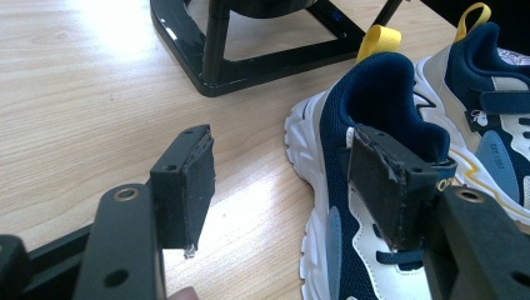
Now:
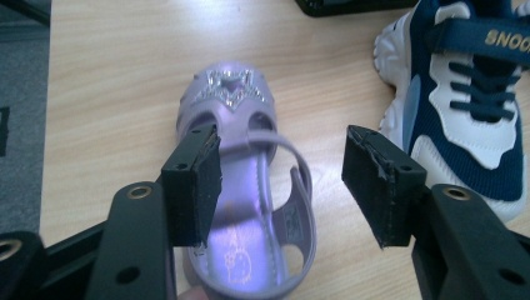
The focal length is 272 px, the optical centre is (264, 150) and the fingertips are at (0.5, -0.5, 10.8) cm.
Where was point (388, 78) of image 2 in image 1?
[304, 176]
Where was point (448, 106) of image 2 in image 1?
[374, 259]
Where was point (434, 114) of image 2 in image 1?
[360, 266]
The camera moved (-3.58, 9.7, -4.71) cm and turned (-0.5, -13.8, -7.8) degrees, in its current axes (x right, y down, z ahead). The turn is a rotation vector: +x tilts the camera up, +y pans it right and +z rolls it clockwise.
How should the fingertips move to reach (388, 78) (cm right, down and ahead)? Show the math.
Same point in image 1: (304, 176)
Lens distortion: small
Without the rotation = (304, 176) rotated by (0.5, 13.8, 7.8) degrees = (370, 185)
Shift in y = 185 − 78 = 107 px
Pixels from centre = 185 − 150 = 35 px
Depth = (focal length × move down − pixels from centre × move ahead) / shift = (272 × 9.7 − 35 × (-4.71)) / 107 = (2638.4 − (-164.85)) / 107 = 2803.25 / 107 = 26.2 cm
Right of the camera = (x − centre x) × depth / focal length = (388 − 264) × 26.2 / 272 = 11.9 cm
Down from the camera = (y − centre y) × depth / focal length = (78 − 150) × 26.2 / 272 = -6.9 cm
From the fingertips = (right, down, depth) − fingertips = (11.9, -6.9, 26.2) − (0.5, -0.5, 10.8) = (11.4, -6.4, 15.4) cm
Between the fingers? no
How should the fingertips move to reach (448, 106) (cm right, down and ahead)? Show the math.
Same point in image 1: (374, 259)
Lens distortion: small
Without the rotation = (374, 259) rotated by (0.5, 13.8, 7.8) degrees = (440, 291)
Shift in y = 291 − 106 = 185 px
Pixels from centre = 291 − 150 = 141 px
Depth = (focal length × move down − pixels from centre × move ahead) / shift = (272 × 9.7 − 141 × (-4.71)) / 185 = (2638.4 − (-664.11)) / 185 = 3302.51 / 185 = 17.9 cm
Right of the camera = (x − centre x) × depth / focal length = (448 − 264) × 17.9 / 272 = 12.1 cm
Down from the camera = (y − centre y) × depth / focal length = (106 − 150) × 17.9 / 272 = -2.9 cm
From the fingertips = (right, down, depth) − fingertips = (12.1, -2.9, 17.9) − (0.5, -0.5, 10.8) = (11.6, -2.4, 7.1) cm
Between the fingers? no
